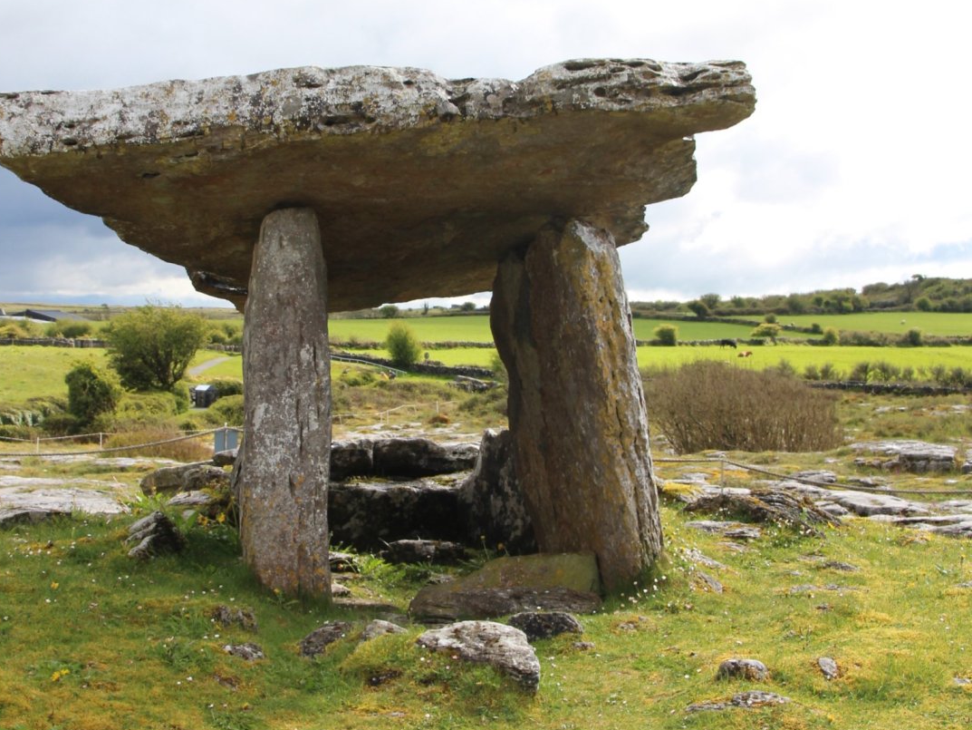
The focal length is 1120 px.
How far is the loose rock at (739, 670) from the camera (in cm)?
818.8
